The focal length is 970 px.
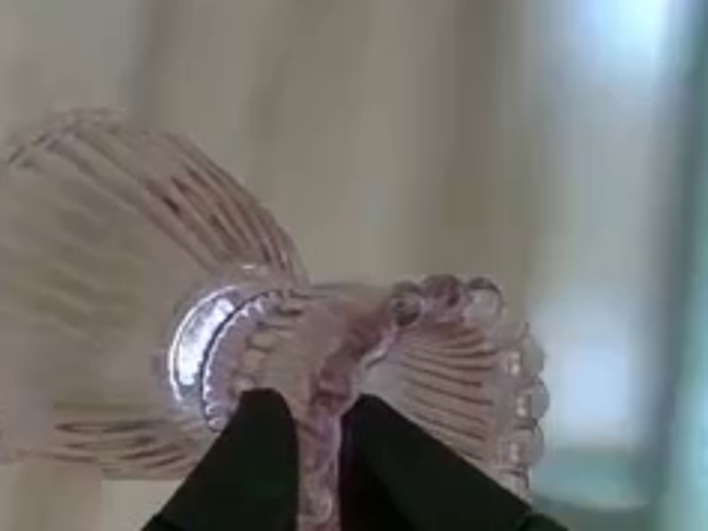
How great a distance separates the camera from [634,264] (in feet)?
1.353

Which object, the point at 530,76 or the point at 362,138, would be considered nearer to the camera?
the point at 362,138

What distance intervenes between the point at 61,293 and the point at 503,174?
250 millimetres

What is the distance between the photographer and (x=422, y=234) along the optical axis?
0.352 metres

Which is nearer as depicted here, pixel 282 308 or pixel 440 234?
pixel 282 308

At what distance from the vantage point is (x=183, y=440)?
0.132 meters

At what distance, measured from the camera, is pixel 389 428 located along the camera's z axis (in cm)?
9.6

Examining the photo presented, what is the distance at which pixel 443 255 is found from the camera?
357 millimetres

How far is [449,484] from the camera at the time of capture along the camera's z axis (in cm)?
8.2

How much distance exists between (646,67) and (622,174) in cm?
4.6

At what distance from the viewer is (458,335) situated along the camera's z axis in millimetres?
118

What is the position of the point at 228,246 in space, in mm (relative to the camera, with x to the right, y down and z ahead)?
(-18, -3, 140)

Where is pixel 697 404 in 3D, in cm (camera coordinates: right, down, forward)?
(7.7, 3.1, 22.9)

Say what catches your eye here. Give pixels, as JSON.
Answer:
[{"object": "pink glass holder", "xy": [183, 317]}]

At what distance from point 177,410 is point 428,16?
0.819ft

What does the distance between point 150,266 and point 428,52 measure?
229mm

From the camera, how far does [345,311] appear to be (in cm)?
11.6

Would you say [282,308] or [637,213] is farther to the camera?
[637,213]
